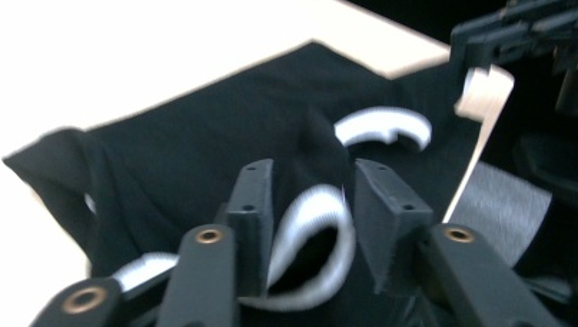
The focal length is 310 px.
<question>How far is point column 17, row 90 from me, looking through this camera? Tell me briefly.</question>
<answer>About 23.5 centimeters from the camera.</answer>
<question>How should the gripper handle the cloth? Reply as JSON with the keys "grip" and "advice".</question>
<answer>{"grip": "gentle pinch", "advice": "Take hold of an edge and lift slowly so the cloth does not bunch up."}</answer>
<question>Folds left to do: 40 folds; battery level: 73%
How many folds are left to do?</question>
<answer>There are 40 folds left to do.</answer>
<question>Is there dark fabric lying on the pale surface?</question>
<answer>Yes, there is.</answer>
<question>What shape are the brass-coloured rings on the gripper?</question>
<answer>Round</answer>
